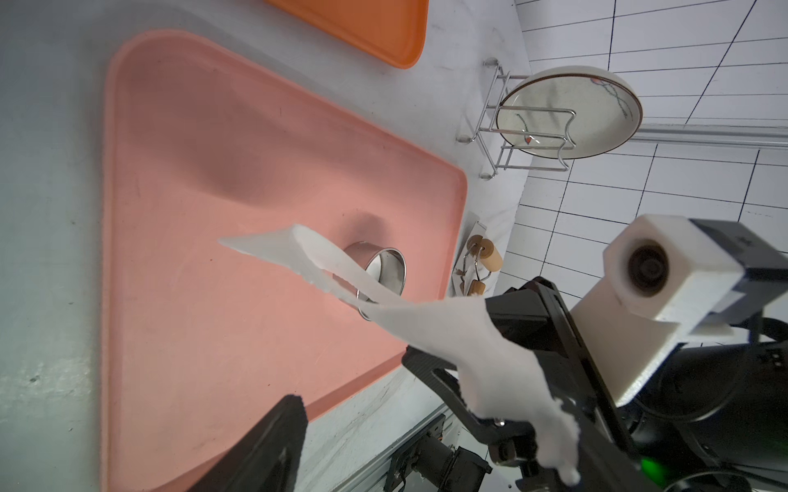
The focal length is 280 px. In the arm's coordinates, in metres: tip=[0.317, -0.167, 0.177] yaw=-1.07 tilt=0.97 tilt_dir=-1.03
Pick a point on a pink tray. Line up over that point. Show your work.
Pink tray: pixel (234, 154)
Going straight down, the gripper lands at: (201, 269)
Offset right in the picture ≈ 0.036 m
Offset up in the picture ≈ 0.061 m
Picture right, in the arm's axes = (cos(yaw), sin(yaw)) = (cos(-1.07), sin(-1.07)) = (0.480, -0.877)
Picture up, in the arm's axes = (-sin(yaw), cos(yaw)) = (0.877, 0.480)
Move = offset right · picture right + offset up · picture up = 0.036 · (0.480, -0.877) + 0.061 · (0.877, 0.480) = (0.071, -0.002) m
Goal = tip + move = (0.317, -0.167) + (0.071, -0.002) = (0.388, -0.169) m
Distance to move = √(0.071² + (-0.002)²) = 0.071 m
Already lined up (within 0.02 m)? 0.071 ≥ 0.02, so no
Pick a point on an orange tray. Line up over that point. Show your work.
Orange tray: pixel (384, 26)
Going straight down, the gripper lands at: (201, 269)
Offset right in the picture ≈ 0.186 m
Offset up in the picture ≈ 0.148 m
Picture right, in the arm's axes = (cos(yaw), sin(yaw)) = (cos(-1.07), sin(-1.07)) = (0.480, -0.877)
Picture up, in the arm's axes = (-sin(yaw), cos(yaw)) = (0.877, 0.480)
Move = offset right · picture right + offset up · picture up = 0.186 · (0.480, -0.877) + 0.148 · (0.877, 0.480) = (0.219, -0.092) m
Goal = tip + move = (0.317, -0.167) + (0.219, -0.092) = (0.536, -0.259) m
Distance to move = √(0.219² + (-0.092)²) = 0.238 m
Already lined up (within 0.02 m)? 0.238 ≥ 0.02, so no
